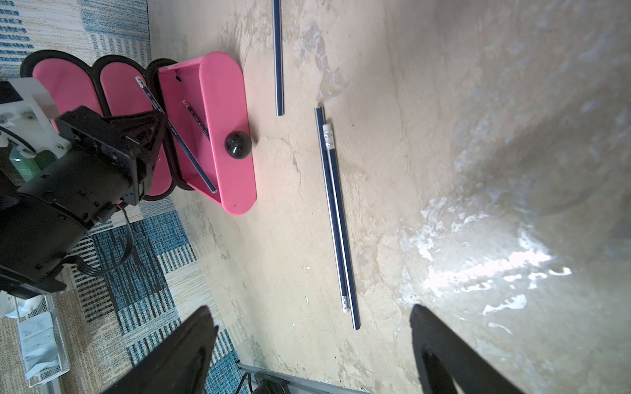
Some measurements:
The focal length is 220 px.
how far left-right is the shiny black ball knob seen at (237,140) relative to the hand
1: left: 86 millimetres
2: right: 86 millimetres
1
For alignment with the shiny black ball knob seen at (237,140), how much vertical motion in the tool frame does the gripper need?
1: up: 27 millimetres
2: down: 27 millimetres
1
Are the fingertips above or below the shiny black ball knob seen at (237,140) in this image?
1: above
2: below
2
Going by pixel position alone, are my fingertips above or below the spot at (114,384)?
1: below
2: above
2
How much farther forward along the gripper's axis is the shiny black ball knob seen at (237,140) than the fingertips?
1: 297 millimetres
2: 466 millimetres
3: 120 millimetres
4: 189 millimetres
4
